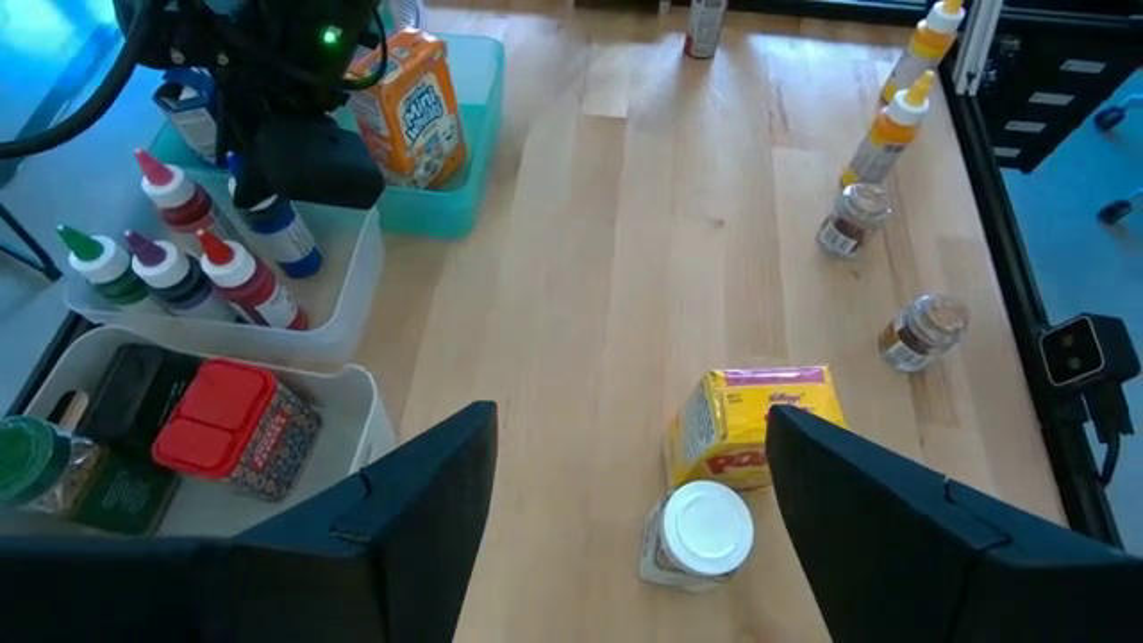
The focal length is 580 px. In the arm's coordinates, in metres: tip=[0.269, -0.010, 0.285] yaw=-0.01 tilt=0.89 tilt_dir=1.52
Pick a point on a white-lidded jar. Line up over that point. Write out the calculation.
White-lidded jar: at (700, 524)
Spot straight below the gripper: (572, 600)
Gap right in the image ~ 0.059 m
Gap up in the image ~ 0.024 m
Image right, in the arm's axes = (cos(yaw), sin(yaw)) = (cos(-0.01), sin(-0.01)) = (1.000, -0.010)
Image up, in the arm's axes = (-sin(yaw), cos(yaw)) = (0.010, 1.000)
Move = gap right * image right + gap up * image up = 0.059 * (1.000, -0.010) + 0.024 * (0.010, 1.000) = (0.059, 0.023) m
New position = tip + move = (0.269, -0.010) + (0.059, 0.023) = (0.328, 0.013) m
Distance to move = sqrt(0.059**2 + 0.023**2) = 0.063 m
Lined up before moving (within 0.02 m)? 0.063 >= 0.02, so no
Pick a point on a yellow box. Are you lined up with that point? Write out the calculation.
Yellow box: at (717, 434)
Spot straight below the gripper: (572, 600)
Gap right in the image ~ 0.068 m
Gap up in the image ~ 0.065 m
Image right, in the arm's axes = (cos(yaw), sin(yaw)) = (cos(-0.01), sin(-0.01)) = (1.000, -0.010)
Image up, in the arm's axes = (-sin(yaw), cos(yaw)) = (0.010, 1.000)
Move = gap right * image right + gap up * image up = 0.068 * (1.000, -0.010) + 0.065 * (0.010, 1.000) = (0.069, 0.064) m
New position = tip + move = (0.269, -0.010) + (0.069, 0.064) = (0.338, 0.054) m
Distance to move = sqrt(0.069**2 + 0.064**2) = 0.094 m
Lined up (within 0.02 m)? 0.094 >= 0.02, so no
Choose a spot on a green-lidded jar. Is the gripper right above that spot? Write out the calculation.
Green-lidded jar: at (68, 479)
Spot straight below the gripper: (572, 600)
Gap right in the image ~ -0.268 m
Gap up in the image ~ 0.045 m
Image right, in the arm's axes = (cos(yaw), sin(yaw)) = (cos(-0.01), sin(-0.01)) = (1.000, -0.010)
Image up, in the arm's axes = (-sin(yaw), cos(yaw)) = (0.010, 1.000)
Move = gap right * image right + gap up * image up = -0.268 * (1.000, -0.010) + 0.045 * (0.010, 1.000) = (-0.268, 0.048) m
New position = tip + move = (0.269, -0.010) + (-0.268, 0.048) = (0.001, 0.038) m
Distance to move = sqrt((-0.268)**2 + 0.048**2) = 0.272 m
Lined up (within 0.02 m)? 0.272 >= 0.02, so no
